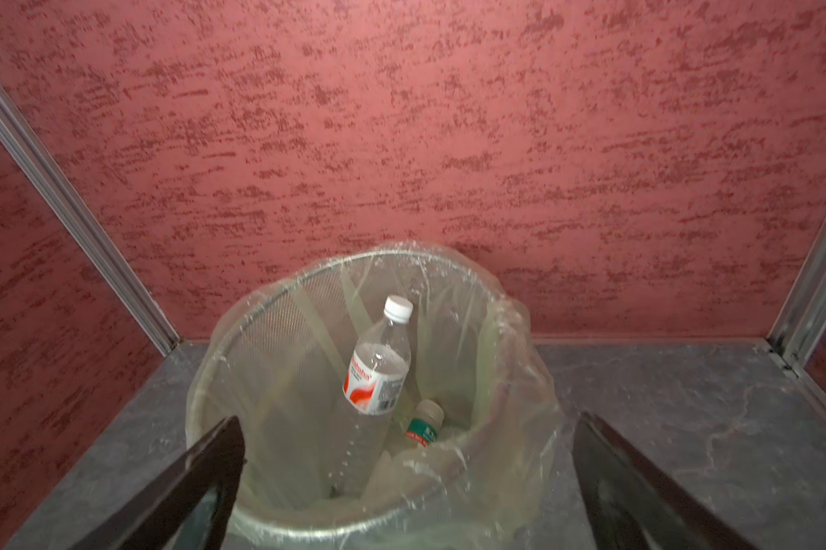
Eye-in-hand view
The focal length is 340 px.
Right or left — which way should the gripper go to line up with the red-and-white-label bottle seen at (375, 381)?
Left

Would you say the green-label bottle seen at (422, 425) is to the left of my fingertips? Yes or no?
No

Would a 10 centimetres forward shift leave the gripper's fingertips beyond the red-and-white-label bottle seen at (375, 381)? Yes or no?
No

